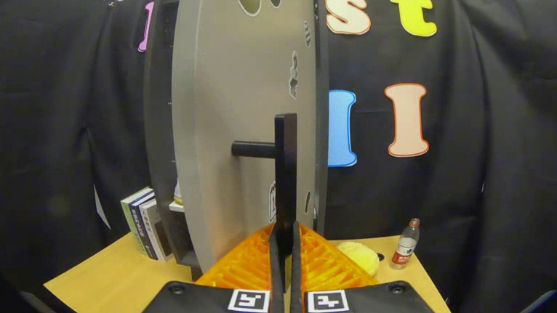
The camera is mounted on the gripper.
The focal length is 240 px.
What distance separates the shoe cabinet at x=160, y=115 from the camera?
50.2 centimetres.
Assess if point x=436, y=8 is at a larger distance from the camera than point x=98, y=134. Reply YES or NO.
NO.
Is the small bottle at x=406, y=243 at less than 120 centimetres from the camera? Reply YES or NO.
YES.
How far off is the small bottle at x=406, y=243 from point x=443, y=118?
54.2 centimetres.
